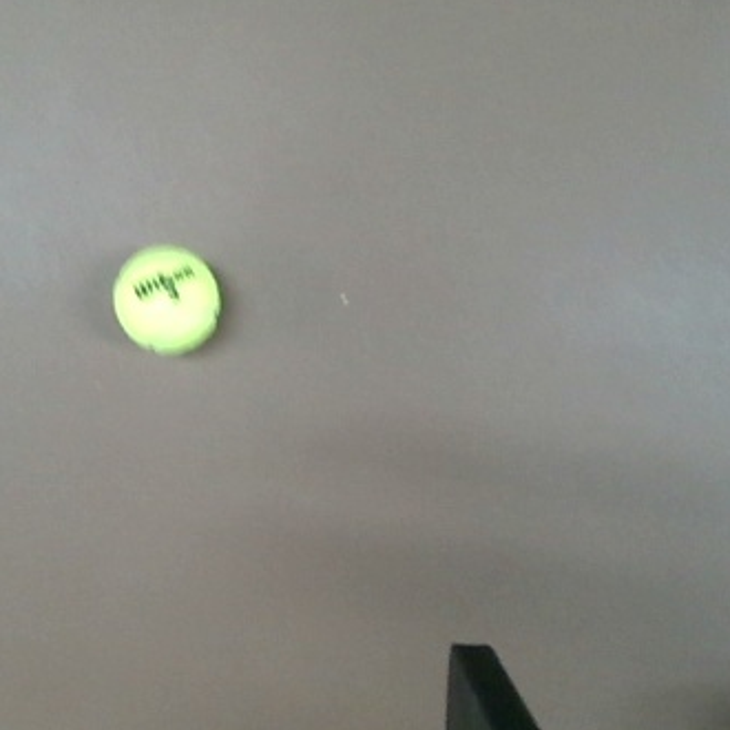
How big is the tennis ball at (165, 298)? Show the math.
Physical span ≈ 7.2 cm
Opposite edges: (128, 261), (206, 339)
Apparent span = √((206 - 128)² + (339 - 261)²) = 110 px
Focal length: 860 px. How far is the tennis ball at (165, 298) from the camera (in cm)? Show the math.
Distance from the camera = focal length · physical span / apparent span = 860 · 7.2 / 110 = 56.3 cm
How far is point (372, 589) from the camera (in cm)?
61.9
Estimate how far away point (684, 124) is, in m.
0.602
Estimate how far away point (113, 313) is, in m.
0.605
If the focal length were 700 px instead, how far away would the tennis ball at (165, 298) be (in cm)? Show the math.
Distance from the camera = focal length · physical span / apparent span = 700 · 7.2 / 110 = 45.8 cm
